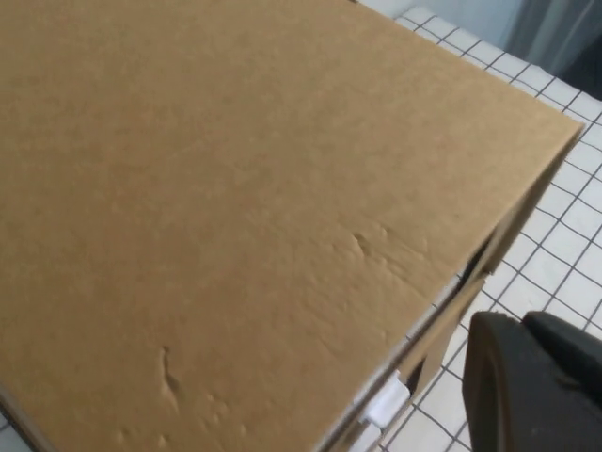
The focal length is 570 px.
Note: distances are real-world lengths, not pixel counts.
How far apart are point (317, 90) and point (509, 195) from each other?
4.27 inches

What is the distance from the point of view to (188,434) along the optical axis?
17.7 centimetres

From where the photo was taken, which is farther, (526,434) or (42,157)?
(42,157)

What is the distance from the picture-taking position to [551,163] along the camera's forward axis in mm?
284

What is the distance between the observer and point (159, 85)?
284mm

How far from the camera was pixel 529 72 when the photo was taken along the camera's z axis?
26.47 inches

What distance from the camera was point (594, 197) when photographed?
0.571 metres

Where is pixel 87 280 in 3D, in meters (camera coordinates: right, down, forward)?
(-0.075, 0.017, 0.207)

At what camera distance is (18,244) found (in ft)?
0.706

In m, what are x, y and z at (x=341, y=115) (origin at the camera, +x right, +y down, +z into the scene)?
(0.024, -0.059, 0.286)

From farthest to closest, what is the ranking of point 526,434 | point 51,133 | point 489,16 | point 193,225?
point 489,16 → point 51,133 → point 193,225 → point 526,434

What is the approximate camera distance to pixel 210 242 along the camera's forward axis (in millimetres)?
225

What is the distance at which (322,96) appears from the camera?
11.58 inches

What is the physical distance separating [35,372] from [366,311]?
0.378 ft

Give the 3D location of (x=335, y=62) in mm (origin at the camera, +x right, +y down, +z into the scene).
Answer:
(22, -93, 312)

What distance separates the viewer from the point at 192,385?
18.7 centimetres

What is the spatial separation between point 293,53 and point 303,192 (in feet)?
0.334

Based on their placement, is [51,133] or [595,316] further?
[595,316]

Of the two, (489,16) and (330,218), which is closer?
(330,218)

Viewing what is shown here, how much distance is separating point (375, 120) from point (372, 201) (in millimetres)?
56

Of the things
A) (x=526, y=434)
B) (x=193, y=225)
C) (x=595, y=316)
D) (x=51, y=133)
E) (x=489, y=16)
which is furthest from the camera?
(x=489, y=16)

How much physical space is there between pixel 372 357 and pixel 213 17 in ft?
0.714

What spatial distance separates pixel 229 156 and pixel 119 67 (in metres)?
0.082
